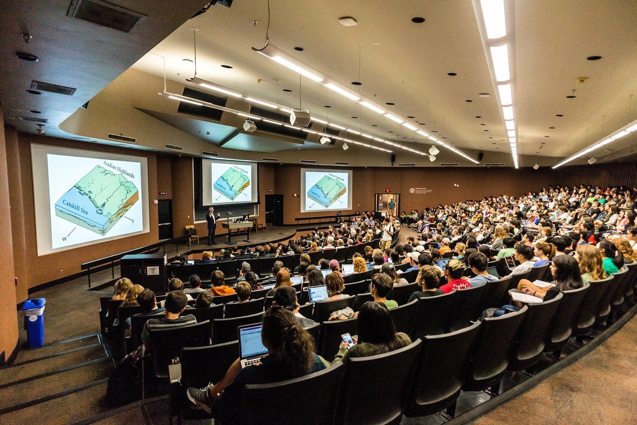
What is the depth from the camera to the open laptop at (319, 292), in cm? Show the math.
Edge pixels: (308, 294), (327, 292)
Physical size across the view ≈ 25.8 cm
Apparent size = √((327 − 308)² + (294 − 292)²) = 19 px
Focal length ≈ 340 px
Distance = focal length × physical size / apparent size = 340 × 25.8 / 19 = 461.7 cm
